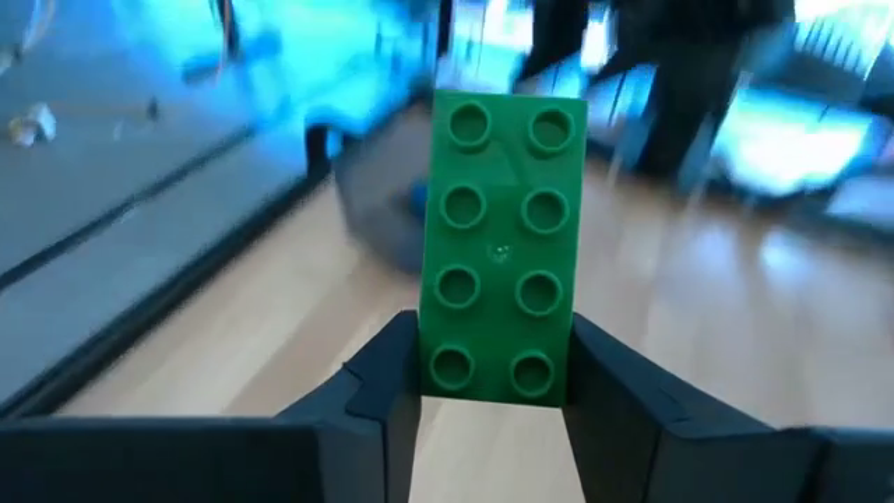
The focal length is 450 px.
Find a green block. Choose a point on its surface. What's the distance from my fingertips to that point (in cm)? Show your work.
Where the fingertips would meet: pixel (493, 335), depth ≈ 11.0 cm
Green block: pixel (507, 139), depth ≈ 9.2 cm
Forward = object depth - fingertip depth = 9.2 - 11.0 = -1.8 cm
Right of the fingertips ≈ 0.1 cm
Down from the fingertips ≈ -4.3 cm
Total distance = √(forward² + right² + down²) = √((-1.8)² + 0.1² + (-4.3)²) = 4.7 cm
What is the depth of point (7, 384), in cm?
132.5
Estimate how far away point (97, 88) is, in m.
2.641
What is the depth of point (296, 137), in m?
2.459
